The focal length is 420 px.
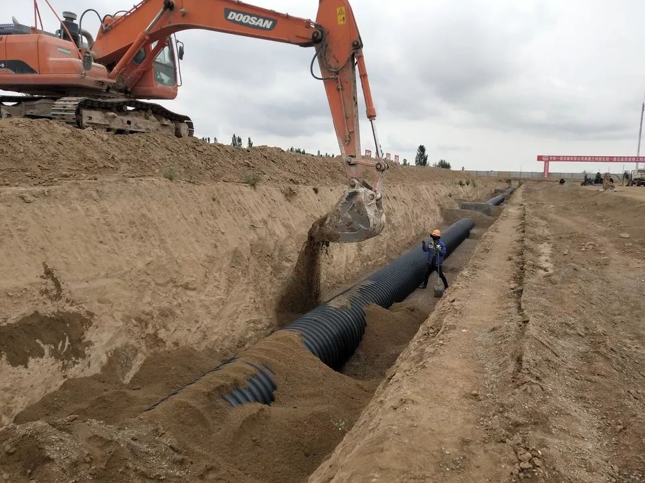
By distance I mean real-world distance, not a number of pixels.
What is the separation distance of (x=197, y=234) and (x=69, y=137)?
9.60 feet

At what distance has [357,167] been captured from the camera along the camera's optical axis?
327 inches

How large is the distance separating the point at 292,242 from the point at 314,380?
5368 millimetres

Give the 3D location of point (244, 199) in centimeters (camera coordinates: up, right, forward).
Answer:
(101, -188, 1031)

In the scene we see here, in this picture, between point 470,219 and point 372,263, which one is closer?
point 372,263

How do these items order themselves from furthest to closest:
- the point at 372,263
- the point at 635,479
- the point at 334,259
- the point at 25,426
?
the point at 372,263 > the point at 334,259 > the point at 25,426 > the point at 635,479

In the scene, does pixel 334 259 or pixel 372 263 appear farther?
pixel 372 263

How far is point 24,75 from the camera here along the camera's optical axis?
9336mm

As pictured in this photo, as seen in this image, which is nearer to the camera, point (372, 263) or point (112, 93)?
point (112, 93)

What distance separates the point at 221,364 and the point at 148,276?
90.9 inches

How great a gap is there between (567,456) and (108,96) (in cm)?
1108

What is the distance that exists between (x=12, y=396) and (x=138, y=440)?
231 cm

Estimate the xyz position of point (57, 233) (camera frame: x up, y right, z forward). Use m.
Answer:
(0.13, -4.03, 6.50)

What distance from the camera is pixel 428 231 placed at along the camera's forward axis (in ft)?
72.1

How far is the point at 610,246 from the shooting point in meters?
11.0

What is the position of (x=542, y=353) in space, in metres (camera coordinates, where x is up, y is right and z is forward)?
(-1.21, 2.38, 4.57)

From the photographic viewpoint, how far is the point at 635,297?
6894 millimetres

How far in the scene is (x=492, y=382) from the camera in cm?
411

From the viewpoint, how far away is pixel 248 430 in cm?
471

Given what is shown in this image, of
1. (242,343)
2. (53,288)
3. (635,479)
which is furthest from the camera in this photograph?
(242,343)

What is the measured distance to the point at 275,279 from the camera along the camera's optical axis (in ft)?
32.3

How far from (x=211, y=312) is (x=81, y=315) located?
2.33 metres

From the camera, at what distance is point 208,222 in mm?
8983
